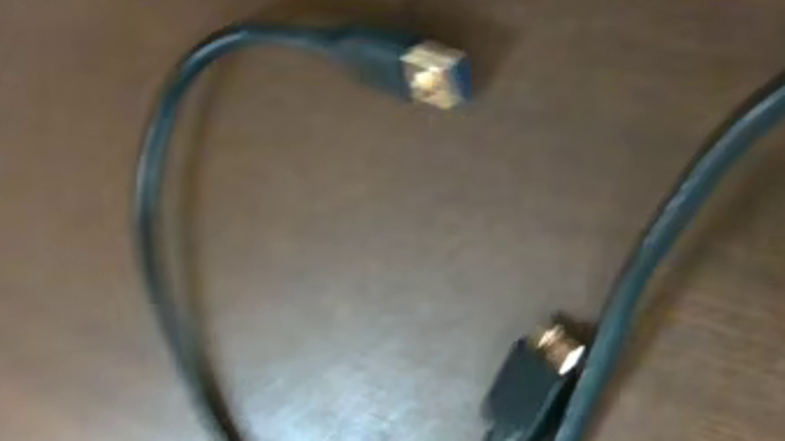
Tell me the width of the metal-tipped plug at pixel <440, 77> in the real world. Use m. 0.014 m
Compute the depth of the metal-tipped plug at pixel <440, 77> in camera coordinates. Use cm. 16.5 cm
